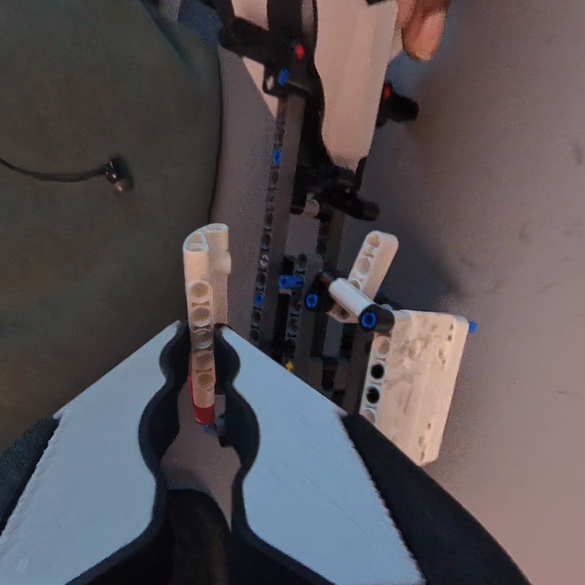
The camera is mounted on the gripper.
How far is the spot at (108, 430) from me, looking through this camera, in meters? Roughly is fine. approximately 0.08 meters
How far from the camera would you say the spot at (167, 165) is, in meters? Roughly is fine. approximately 0.32 meters
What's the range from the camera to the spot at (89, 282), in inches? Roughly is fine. approximately 11 inches
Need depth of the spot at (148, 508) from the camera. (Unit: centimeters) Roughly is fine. approximately 7 centimeters
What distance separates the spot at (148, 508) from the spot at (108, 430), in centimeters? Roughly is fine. approximately 2 centimeters
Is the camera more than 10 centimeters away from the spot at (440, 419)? yep
